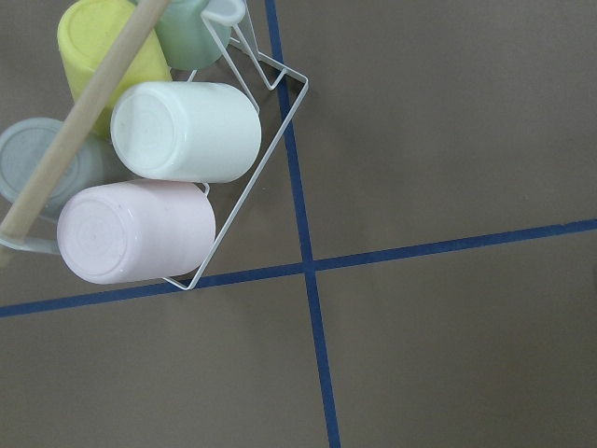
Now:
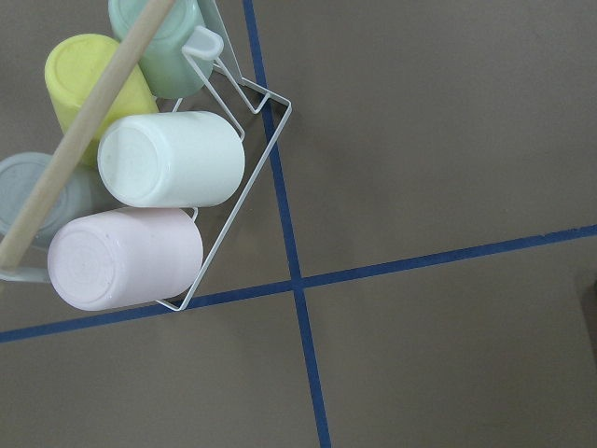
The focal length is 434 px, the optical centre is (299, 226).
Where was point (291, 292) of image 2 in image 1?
[302, 275]
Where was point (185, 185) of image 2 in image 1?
[200, 157]
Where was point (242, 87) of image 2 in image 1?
[259, 61]
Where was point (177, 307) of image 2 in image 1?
[185, 286]
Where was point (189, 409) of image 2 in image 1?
[196, 389]
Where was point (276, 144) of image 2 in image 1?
[291, 122]
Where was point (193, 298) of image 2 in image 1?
[202, 277]
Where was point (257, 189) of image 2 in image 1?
[271, 169]
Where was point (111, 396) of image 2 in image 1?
[116, 374]
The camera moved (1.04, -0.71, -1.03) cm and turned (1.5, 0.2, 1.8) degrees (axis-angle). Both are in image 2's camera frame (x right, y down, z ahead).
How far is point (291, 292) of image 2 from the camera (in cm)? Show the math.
In image 1: (302, 275)
Lens distortion: small
Without the rotation = (302, 275) rotated by (-1.5, -0.2, -1.8) degrees = (302, 286)
Parallax in x = 302 − 291 = 11 px
Pixels from centre = 302 − 299 = 3 px
Depth = (focal length × move right − pixels from centre × move ahead) / parallax = (434 × 1.04 − 3 × (-1.03)) / 11 = (451.36 − (-3.09)) / 11 = 454.45 / 11 = 41.3 cm
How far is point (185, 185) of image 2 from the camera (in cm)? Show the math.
In image 1: (200, 157)
Lens distortion: small
Without the rotation = (200, 157) rotated by (-1.5, -0.2, -1.8) degrees = (197, 172)
Parallax in y = 172 − 185 = -13 px
Pixels from centre = 172 − 226 = -54 px
Depth = (focal length × move down − pixels from centre × move ahead) / parallax = (434 × (-0.71) − (-54) × (-1.03)) / (-13) = (-308.14 − 55.62) / (-13) = -363.76 / (-13) = 28.0 cm
